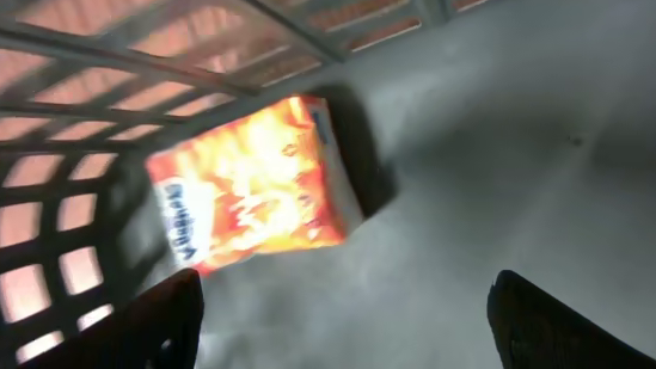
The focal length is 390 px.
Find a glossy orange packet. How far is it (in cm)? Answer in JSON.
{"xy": [251, 197], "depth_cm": 14.0}
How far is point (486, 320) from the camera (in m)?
0.14
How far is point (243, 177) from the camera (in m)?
0.14
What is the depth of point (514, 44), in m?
0.13
